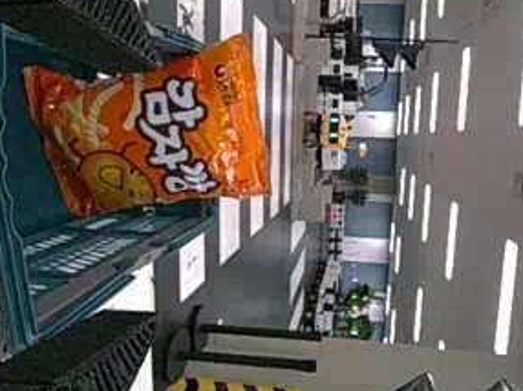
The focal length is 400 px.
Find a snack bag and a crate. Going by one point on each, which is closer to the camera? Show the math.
Snack bag: pixel (154, 139), depth ≈ 38.7 cm
Crate: pixel (59, 262), depth ≈ 31.0 cm
Comparison: 31.0 < 38.7
Closer: crate
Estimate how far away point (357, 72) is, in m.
9.78
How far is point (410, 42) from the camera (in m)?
6.00
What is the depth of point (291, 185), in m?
6.55
